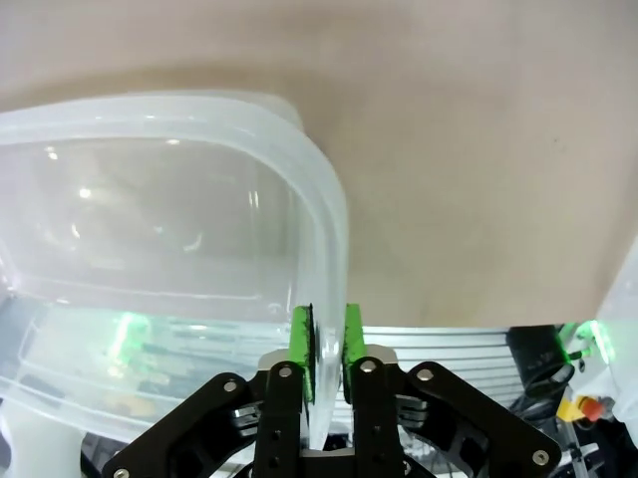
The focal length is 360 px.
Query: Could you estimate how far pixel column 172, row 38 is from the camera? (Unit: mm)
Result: Approximately 148 millimeters.
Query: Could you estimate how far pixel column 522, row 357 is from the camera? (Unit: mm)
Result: Approximately 441 millimeters.
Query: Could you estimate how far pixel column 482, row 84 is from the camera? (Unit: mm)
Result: Approximately 158 millimeters.
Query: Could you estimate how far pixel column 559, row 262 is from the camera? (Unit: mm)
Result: Approximately 222 millimeters.
